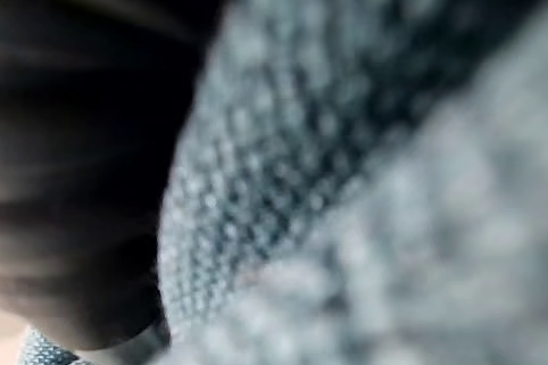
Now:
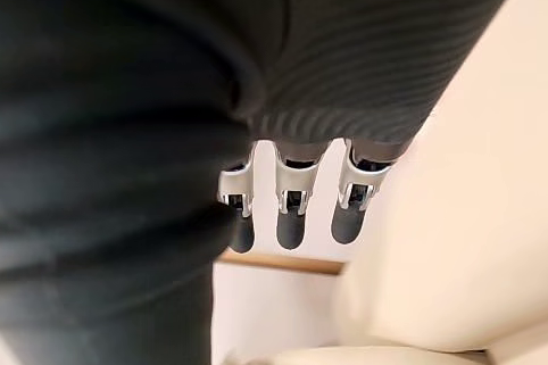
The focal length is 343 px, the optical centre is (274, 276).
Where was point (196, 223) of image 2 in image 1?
on the gripper
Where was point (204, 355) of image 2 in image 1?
on the gripper
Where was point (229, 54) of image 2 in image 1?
moved
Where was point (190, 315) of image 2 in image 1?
on the gripper
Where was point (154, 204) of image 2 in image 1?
on the gripper
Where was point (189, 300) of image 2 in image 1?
on the gripper
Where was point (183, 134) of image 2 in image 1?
on the gripper
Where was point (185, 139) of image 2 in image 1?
on the gripper
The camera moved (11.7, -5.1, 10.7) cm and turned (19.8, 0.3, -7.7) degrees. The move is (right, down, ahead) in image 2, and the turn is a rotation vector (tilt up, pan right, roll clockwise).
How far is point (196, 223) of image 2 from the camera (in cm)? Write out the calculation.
Same point in image 1: it moves with the camera, so can't triangulate
Depth by eye ≈ 6.2 cm
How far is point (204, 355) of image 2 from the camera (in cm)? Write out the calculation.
Same point in image 1: it moves with the camera, so can't triangulate
Depth by eye ≈ 7.4 cm
